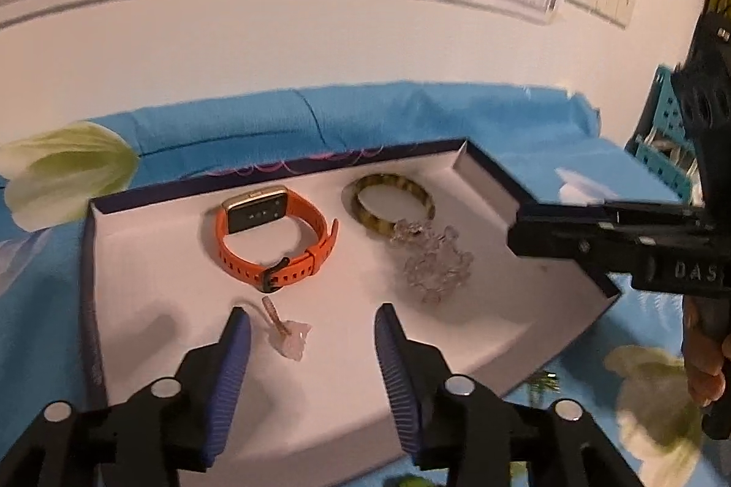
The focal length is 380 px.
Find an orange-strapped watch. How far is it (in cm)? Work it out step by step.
Location: (258, 207)
Edges: (221, 206), (319, 270)
Span in pixels = √((319 - 221)² + (270 - 206)²) = 117 px
Physical span ≈ 6.7 cm
Distance = focal length × physical span / span in pixels = 380 × 6.7 / 117 = 21.8 cm
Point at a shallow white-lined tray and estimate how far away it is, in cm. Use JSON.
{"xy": [312, 423], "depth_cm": 15.2}
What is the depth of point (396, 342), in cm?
9.8
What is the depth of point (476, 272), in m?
0.23
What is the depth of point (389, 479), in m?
0.13
